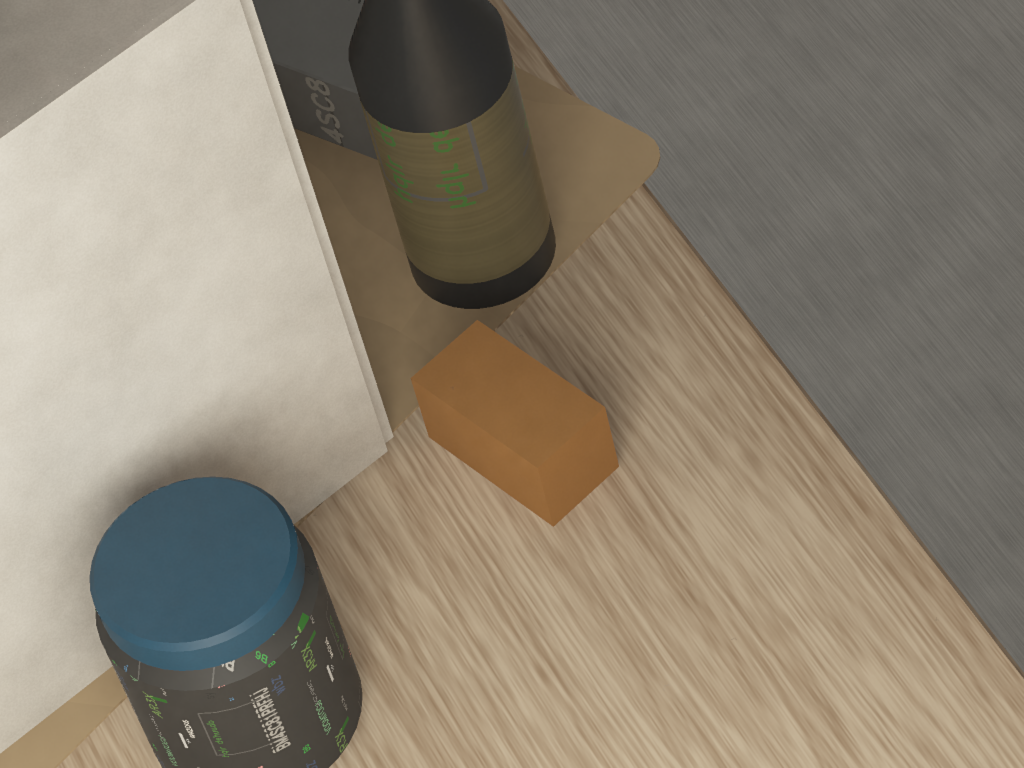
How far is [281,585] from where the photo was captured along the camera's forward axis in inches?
40.87

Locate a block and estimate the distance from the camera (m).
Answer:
(515,422), 1.141 m

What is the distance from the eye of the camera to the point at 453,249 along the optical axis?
1.196 m

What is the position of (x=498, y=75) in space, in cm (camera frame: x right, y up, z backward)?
(-0.5, 10.9, -114.6)

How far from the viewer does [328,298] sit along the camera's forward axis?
111.7 centimetres

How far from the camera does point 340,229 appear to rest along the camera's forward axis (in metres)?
1.259

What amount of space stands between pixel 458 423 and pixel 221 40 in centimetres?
20.1

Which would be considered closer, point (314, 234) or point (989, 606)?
point (314, 234)

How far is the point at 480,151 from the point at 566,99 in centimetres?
13.0

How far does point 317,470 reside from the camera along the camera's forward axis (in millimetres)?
1165

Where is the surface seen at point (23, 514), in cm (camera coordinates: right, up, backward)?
(-16.1, -4.3, -107.2)

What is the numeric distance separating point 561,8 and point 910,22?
9.31 inches

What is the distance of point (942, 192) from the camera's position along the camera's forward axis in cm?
203.0

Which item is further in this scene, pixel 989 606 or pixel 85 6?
pixel 989 606

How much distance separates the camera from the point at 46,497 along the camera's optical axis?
107.5cm

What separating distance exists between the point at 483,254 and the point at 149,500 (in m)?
0.190

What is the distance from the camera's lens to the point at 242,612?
103.3cm

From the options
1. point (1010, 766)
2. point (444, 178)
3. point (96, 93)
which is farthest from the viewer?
point (444, 178)
